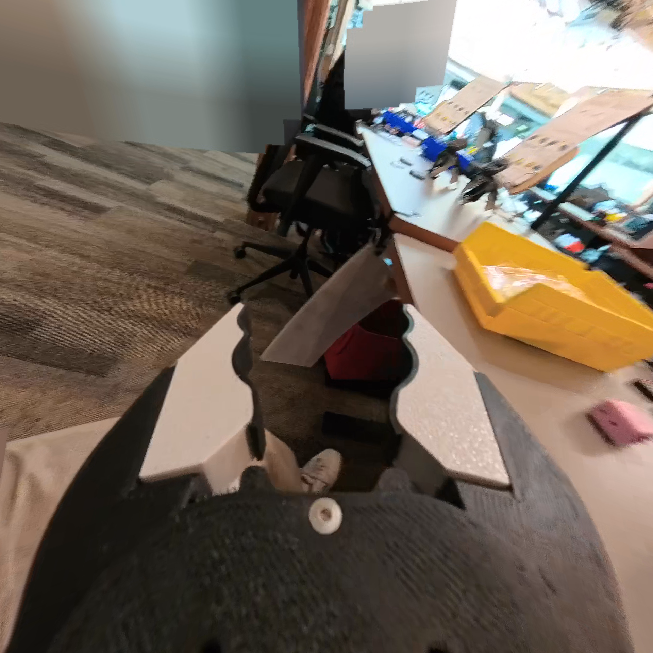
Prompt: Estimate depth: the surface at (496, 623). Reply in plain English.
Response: Depth: 1.5 in.

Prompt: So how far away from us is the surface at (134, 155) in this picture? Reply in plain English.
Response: It's about 78.1 in away.

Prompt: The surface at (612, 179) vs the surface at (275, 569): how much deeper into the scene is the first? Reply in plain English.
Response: By about 187.9 in.

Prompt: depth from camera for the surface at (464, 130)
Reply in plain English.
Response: About 179.4 in from the camera.

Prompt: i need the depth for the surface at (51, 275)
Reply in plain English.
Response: Looks like 41.6 in.

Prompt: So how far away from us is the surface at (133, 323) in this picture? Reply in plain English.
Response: The camera is 40.7 in from the surface at (133, 323).

